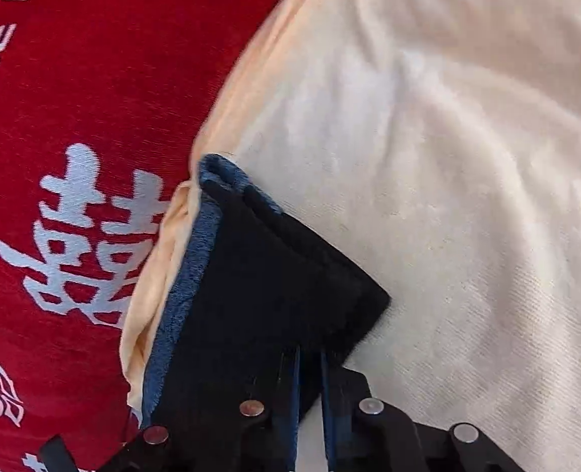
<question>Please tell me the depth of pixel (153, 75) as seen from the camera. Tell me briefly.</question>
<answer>Roughly 186 mm.</answer>
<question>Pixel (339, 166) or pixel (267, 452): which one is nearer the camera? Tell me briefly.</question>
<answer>Looks like pixel (267, 452).</answer>
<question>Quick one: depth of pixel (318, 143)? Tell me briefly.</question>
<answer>161 mm.</answer>
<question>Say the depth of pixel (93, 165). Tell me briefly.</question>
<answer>About 199 mm.</answer>
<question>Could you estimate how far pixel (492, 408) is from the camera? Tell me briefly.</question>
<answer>The depth is 81 mm.</answer>
